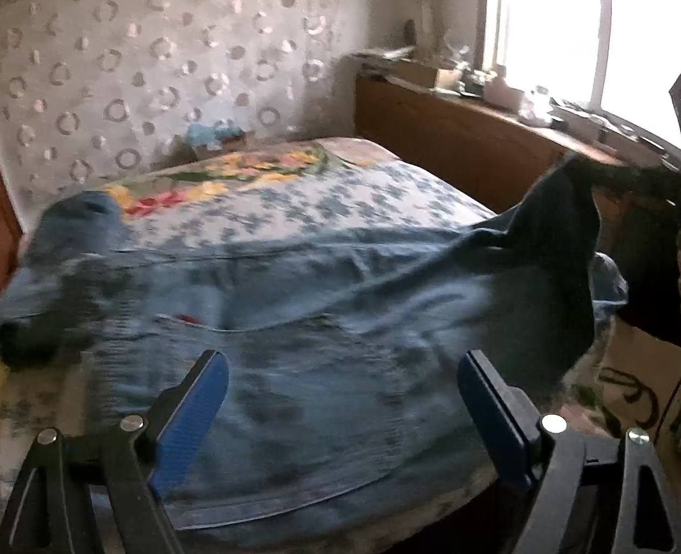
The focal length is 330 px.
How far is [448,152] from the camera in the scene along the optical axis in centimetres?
160.1

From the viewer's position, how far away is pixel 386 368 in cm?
23.5

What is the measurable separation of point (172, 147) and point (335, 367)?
6.525 ft

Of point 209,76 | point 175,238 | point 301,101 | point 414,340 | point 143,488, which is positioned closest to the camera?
point 143,488

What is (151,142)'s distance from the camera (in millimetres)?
1643

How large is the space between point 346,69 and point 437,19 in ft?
2.374

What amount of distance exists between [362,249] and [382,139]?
1907mm

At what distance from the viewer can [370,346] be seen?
0.249m

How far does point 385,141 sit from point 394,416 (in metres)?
2.053

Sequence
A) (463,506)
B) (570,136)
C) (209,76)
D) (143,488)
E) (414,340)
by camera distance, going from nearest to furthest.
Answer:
(143,488)
(463,506)
(414,340)
(570,136)
(209,76)

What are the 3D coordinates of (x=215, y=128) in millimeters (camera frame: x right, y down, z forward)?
(-748, -886, 1760)

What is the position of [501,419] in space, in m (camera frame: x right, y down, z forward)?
(0.041, 0.037, 0.073)

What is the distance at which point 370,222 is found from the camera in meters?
0.436

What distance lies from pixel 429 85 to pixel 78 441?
1.960 metres

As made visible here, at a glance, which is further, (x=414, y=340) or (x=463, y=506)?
(x=414, y=340)

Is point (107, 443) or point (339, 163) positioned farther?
point (339, 163)

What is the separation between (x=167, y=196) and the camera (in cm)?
102.1

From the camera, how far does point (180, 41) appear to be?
4.493 ft

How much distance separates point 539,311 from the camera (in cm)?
27.4

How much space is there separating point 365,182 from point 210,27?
1717mm

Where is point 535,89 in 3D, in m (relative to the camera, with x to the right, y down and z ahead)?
(0.993, -0.946, 1.291)

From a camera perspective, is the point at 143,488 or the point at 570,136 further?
the point at 570,136

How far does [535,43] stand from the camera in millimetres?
1279
